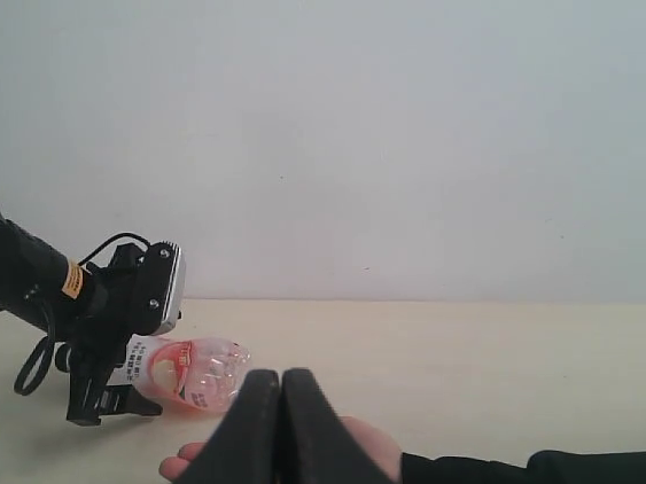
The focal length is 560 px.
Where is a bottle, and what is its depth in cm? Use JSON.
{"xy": [199, 373], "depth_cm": 50.8}
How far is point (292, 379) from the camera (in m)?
0.11
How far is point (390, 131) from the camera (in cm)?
60.9
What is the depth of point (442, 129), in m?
0.59
